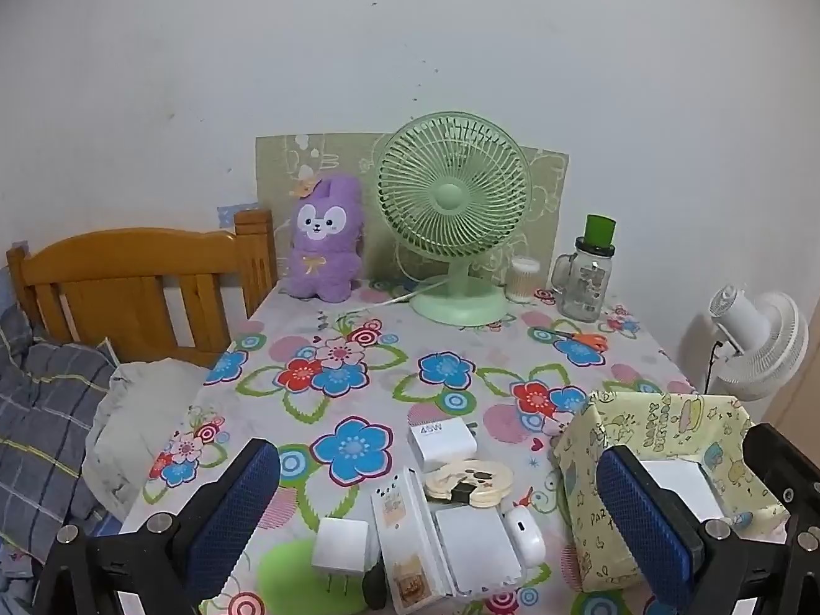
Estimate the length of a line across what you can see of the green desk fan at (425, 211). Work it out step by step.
Real span ≈ 19.5 cm
Edges: (378, 202), (514, 230)
Span in pixels = sqrt((514 - 378)^2 + (230 - 202)^2) = 139 px
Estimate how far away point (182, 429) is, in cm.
35.6
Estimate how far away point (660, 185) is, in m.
0.675
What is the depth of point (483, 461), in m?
0.357
